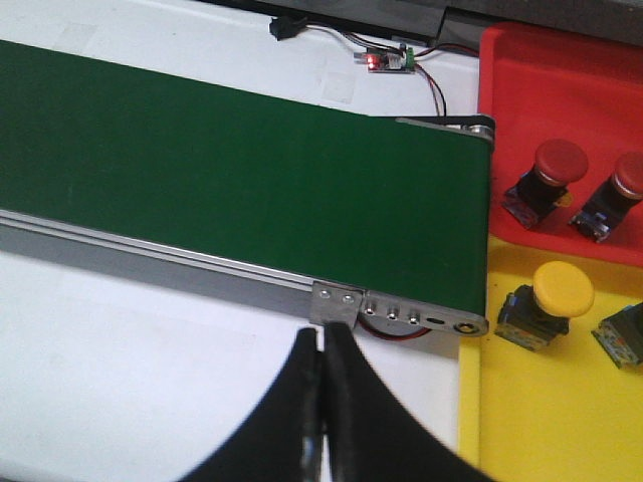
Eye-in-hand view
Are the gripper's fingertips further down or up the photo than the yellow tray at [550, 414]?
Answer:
Up
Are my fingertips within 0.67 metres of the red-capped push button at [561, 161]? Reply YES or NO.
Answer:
YES
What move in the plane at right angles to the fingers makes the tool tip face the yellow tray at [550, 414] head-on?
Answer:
0.157 metres to the right, then 0.172 metres down
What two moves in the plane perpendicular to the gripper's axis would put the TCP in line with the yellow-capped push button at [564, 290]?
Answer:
0.151 metres to the right, then 0.076 metres down
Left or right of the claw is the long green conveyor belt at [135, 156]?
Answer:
Left
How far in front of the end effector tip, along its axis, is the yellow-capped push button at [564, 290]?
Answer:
0.185 metres
